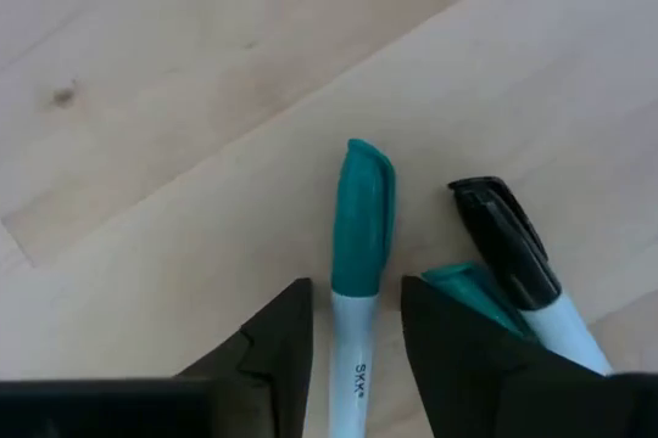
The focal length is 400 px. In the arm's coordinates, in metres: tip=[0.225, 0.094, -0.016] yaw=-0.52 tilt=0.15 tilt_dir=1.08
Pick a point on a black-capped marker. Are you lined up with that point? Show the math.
Black-capped marker: pixel (508, 258)
Where the gripper would land: (352, 291)
Offset right in the image ≈ 0.037 m
Offset up in the image ≈ 0.012 m
Image right, in the arm's axes = (cos(yaw), sin(yaw)) = (cos(-0.52), sin(-0.52)) = (0.868, -0.497)
Image up, in the arm's axes = (-sin(yaw), cos(yaw)) = (0.497, 0.868)
Move = offset right * image right + offset up * image up = 0.037 * (0.868, -0.497) + 0.012 * (0.497, 0.868) = (0.038, -0.008) m
New position = tip + move = (0.225, 0.094) + (0.038, -0.008) = (0.263, 0.086) m
Distance to move = sqrt(0.038^2 + (-0.008)^2) = 0.039 m
Lined up (within 0.02 m)? 0.039 >= 0.02, so no
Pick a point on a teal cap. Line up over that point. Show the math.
Teal cap: pixel (358, 243)
Where the gripper would land: (352, 291)
Offset right in the image ≈ 0.000 m
Offset up in the image ≈ 0.015 m
Image right, in the arm's axes = (cos(yaw), sin(yaw)) = (cos(-0.52), sin(-0.52)) = (0.868, -0.497)
Image up, in the arm's axes = (-sin(yaw), cos(yaw)) = (0.497, 0.868)
Move = offset right * image right + offset up * image up = 0.000 * (0.868, -0.497) + 0.015 * (0.497, 0.868) = (0.007, 0.013) m
New position = tip + move = (0.225, 0.094) + (0.007, 0.013) = (0.232, 0.107) m
Distance to move = sqrt(0.007^2 + 0.013^2) = 0.015 m
Already lined up (within 0.02 m)? 0.015 < 0.02, so yes
